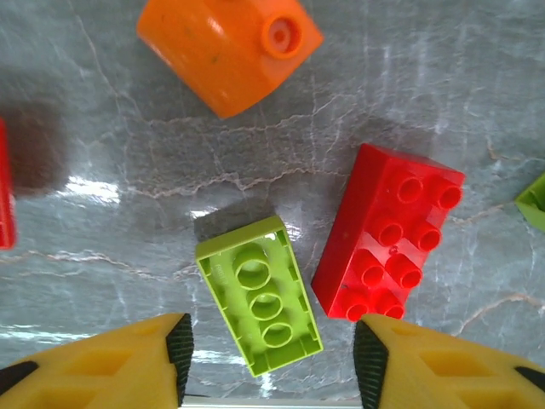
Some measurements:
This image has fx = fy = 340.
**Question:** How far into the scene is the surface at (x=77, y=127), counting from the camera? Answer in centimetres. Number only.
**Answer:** 9.8

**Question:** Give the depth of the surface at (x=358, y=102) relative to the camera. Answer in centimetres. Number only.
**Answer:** 11.3

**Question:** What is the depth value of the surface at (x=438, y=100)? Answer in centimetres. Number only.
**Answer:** 11.9

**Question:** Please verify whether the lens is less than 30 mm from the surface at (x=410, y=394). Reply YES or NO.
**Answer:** NO.

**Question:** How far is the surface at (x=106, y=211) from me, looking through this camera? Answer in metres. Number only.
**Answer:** 0.110

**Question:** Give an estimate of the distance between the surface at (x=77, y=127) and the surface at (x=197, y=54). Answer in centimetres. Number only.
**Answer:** 4.6

